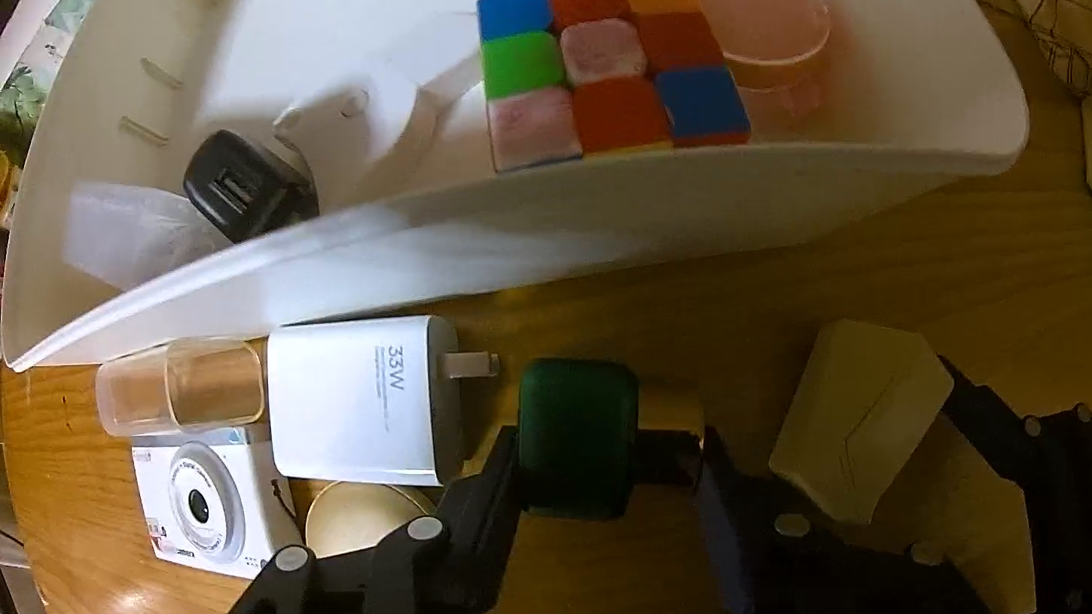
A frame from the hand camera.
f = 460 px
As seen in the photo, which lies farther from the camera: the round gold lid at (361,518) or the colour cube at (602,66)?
The round gold lid
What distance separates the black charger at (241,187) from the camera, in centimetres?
8.9 cm
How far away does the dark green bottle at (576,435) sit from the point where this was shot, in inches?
3.9 in
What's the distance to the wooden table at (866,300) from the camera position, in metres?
0.138 m
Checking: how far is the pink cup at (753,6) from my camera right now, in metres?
0.105 m
